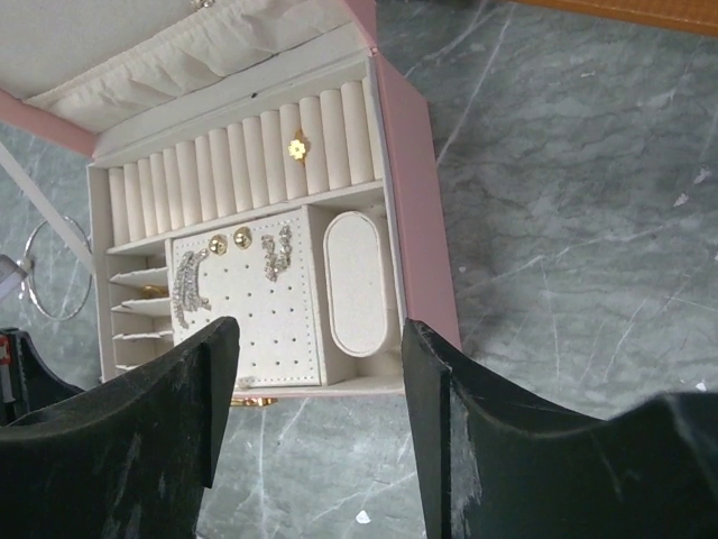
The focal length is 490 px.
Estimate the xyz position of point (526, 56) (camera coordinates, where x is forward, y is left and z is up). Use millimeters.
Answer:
(288, -98, 125)

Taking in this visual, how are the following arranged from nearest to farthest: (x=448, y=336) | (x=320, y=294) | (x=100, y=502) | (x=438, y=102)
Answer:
(x=100, y=502) → (x=320, y=294) → (x=448, y=336) → (x=438, y=102)

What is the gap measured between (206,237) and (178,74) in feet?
0.313

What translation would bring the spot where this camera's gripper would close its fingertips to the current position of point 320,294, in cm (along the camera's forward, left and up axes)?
(11.1, 0.9, 0.5)

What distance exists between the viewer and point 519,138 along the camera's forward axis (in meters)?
0.289

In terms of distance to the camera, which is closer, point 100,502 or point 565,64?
point 100,502

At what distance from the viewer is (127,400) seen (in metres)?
0.082

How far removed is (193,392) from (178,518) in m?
0.025

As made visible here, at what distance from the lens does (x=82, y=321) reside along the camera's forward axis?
469mm

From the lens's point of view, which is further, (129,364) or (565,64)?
(129,364)

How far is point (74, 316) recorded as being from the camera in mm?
475

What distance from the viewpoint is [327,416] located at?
13.57 inches

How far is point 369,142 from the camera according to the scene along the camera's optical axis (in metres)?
0.257

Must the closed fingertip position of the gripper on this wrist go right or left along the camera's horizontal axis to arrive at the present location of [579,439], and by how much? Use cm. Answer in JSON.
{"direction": "right", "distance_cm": 3.2}

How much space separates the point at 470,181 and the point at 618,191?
81 mm

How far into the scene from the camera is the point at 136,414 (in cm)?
7.7

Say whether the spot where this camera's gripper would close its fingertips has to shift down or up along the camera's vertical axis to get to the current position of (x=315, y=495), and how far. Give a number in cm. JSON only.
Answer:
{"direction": "down", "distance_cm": 14.5}

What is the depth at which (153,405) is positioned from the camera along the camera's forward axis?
0.084 metres

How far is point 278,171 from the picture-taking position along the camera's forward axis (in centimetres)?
28.1

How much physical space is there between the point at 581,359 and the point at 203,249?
22.9cm

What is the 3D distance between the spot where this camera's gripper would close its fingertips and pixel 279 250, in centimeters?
12.9

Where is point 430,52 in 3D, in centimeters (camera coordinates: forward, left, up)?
(31.4, -4.6, 14.0)

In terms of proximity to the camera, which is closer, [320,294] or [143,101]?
[320,294]

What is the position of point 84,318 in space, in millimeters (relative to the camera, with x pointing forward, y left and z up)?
(468, 271, -48)

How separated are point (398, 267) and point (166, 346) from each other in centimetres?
19.3

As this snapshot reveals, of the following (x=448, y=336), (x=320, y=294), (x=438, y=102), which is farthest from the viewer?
(x=438, y=102)

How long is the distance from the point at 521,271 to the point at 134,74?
24.9 centimetres
